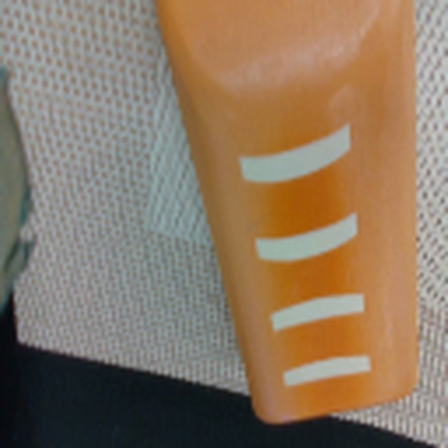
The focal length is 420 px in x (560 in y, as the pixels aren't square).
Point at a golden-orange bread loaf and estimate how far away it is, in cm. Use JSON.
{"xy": [299, 211], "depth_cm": 9.1}
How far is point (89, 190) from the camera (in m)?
0.118
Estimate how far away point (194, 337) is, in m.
0.139
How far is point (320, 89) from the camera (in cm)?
8.0
